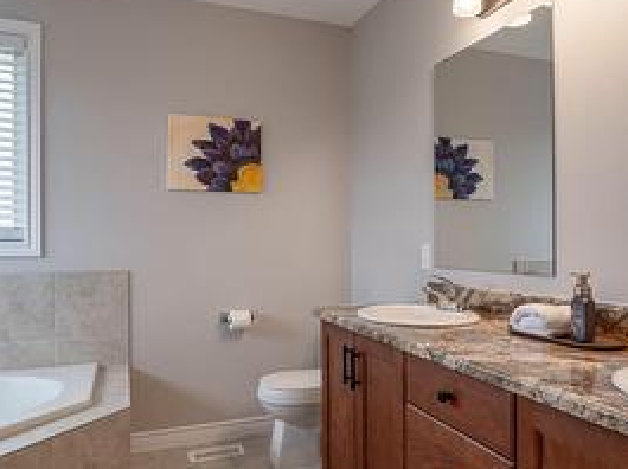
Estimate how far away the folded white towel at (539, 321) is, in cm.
143.2
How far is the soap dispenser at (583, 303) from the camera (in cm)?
135.2
